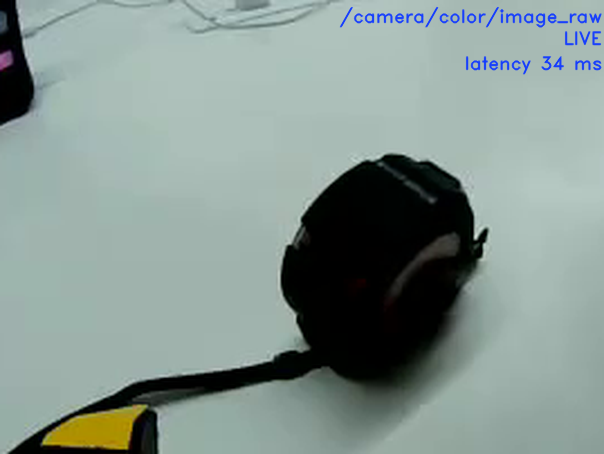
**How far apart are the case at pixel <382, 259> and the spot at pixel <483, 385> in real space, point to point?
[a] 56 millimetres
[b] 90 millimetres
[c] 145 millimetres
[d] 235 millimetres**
b

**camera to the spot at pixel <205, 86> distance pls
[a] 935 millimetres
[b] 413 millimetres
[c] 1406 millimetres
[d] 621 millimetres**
b

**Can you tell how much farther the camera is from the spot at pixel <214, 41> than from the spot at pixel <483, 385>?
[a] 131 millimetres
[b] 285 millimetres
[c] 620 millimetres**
b

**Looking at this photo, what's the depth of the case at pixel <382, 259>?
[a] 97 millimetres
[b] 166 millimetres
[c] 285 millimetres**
b

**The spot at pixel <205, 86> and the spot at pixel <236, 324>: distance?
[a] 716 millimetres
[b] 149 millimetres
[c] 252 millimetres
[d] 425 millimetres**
c

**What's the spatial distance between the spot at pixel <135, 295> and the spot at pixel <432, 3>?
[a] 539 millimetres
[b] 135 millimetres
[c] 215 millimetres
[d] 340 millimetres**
a

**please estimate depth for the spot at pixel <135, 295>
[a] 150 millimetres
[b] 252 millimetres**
b

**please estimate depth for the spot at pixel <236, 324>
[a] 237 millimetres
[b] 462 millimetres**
a

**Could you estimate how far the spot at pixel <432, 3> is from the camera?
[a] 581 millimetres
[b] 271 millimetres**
a

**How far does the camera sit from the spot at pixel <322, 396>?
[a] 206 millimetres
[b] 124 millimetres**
a

